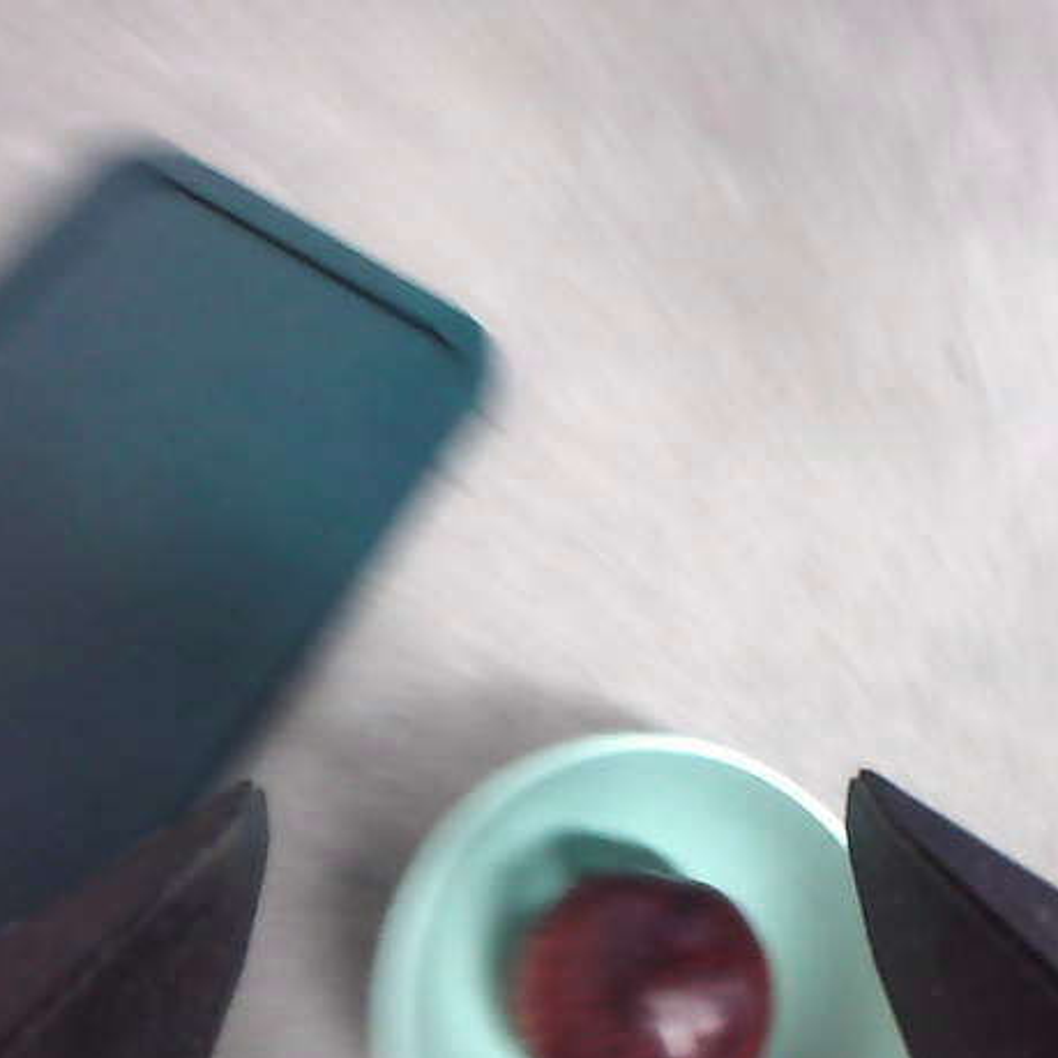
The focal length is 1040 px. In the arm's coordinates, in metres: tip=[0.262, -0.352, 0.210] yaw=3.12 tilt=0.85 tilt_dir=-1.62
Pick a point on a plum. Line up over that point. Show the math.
Plum: pixel (641, 994)
Where the gripper would land: (550, 958)
Offset right in the picture: about 0.020 m
Offset up in the picture: about -0.009 m
Picture right, in the arm's axes = (cos(yaw), sin(yaw)) = (cos(3.12), sin(3.12)) = (-1.000, 0.022)
Picture up, in the arm's axes = (-sin(yaw), cos(yaw)) = (-0.022, -1.000)
Move = offset right * picture right + offset up * picture up = 0.020 * (-1.000, 0.022) + (-0.009) * (-0.022, -1.000) = (-0.020, 0.009) m
Goal = tip + move = (0.262, -0.352) + (-0.020, 0.009) = (0.242, -0.343) m
Length of the move = sqrt((-0.020)^2 + 0.009^2) = 0.022 m
Lined up before moving (within 0.02 m)? 0.022 >= 0.02, so no
